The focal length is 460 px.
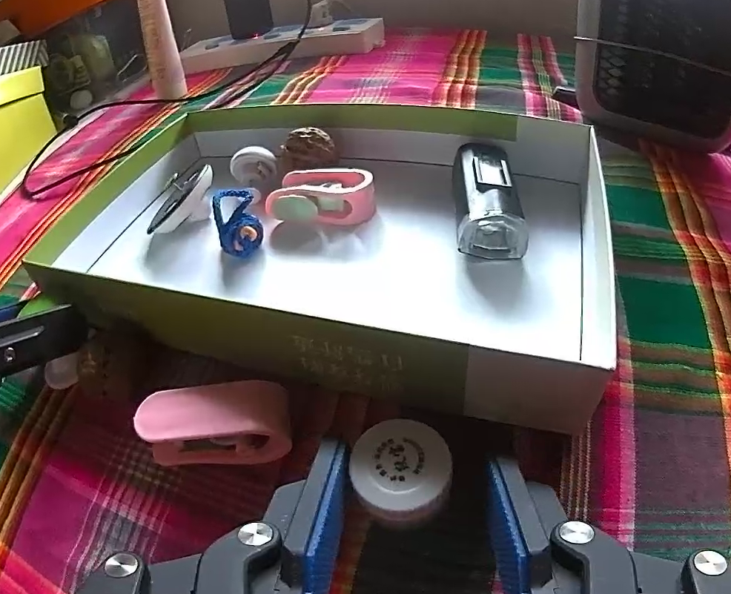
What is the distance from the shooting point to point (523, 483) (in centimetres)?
9.1

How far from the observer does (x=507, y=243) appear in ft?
0.563

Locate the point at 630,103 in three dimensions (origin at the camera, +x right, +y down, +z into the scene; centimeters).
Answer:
(16.2, -12.6, 23.3)

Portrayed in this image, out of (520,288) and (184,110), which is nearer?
(520,288)

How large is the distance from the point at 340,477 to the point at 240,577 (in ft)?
0.136

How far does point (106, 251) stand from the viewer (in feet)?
0.735

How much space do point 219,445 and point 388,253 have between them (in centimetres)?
10.3

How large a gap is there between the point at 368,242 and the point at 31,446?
0.172 meters

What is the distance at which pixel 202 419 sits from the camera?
0.397ft

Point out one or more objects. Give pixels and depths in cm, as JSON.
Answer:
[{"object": "shallow green-and-white box", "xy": [339, 354], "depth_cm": 12.8}, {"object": "walnut", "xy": [106, 361], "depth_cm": 14.5}, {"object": "small white-capped jar", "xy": [400, 462], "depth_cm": 11.0}, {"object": "grey fan heater", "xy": [666, 46], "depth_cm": 19.7}, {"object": "pink clip", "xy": [217, 421], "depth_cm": 12.0}]

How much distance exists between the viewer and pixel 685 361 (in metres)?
0.134

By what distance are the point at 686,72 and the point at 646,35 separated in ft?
0.106

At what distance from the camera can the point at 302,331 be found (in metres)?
0.126

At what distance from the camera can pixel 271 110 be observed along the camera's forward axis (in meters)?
0.245

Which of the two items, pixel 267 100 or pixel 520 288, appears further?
pixel 267 100

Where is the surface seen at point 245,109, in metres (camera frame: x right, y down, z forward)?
(-0.072, -0.112, 0.249)

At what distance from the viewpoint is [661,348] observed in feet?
0.460

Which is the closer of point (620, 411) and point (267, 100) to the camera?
point (620, 411)
